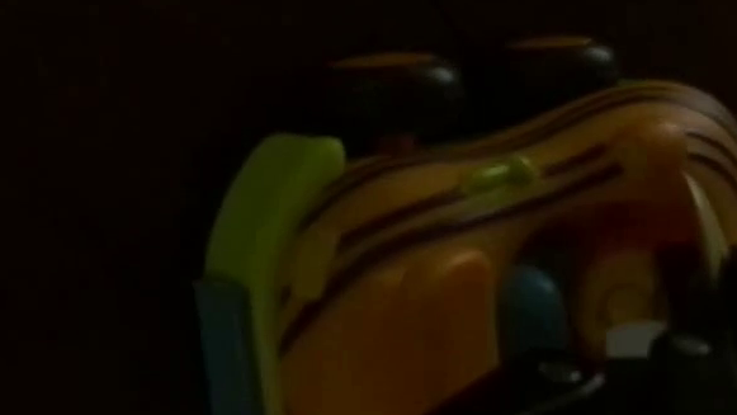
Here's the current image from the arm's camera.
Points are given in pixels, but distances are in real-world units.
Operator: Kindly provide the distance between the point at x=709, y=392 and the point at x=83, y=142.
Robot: about 10.9 cm
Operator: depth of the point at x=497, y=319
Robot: about 15.0 cm
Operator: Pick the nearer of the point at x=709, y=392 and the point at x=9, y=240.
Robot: the point at x=709, y=392
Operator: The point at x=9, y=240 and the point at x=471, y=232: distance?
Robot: about 7.2 cm
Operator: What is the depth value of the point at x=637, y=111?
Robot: about 15.4 cm
